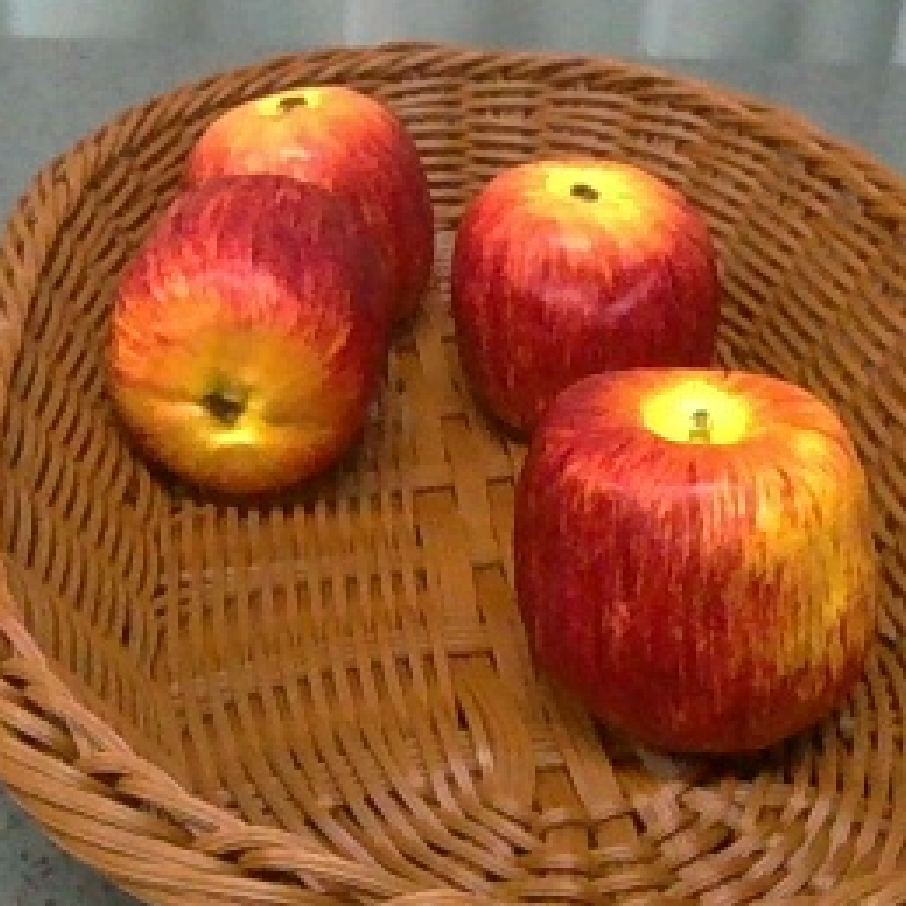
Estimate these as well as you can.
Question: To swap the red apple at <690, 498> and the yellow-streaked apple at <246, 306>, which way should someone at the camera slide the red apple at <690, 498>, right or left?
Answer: Left

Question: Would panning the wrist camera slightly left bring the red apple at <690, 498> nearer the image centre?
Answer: No

